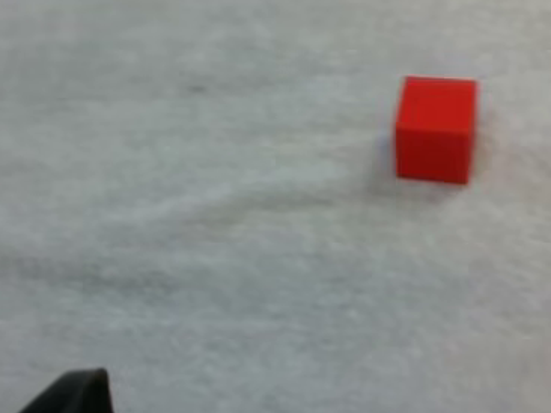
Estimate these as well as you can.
- The red cube less wide than 20 mm?
[A] Yes [B] No
- [B] No
- Camera-to-red cube range?
[A] 475 mm [B] 769 mm
- [A] 475 mm
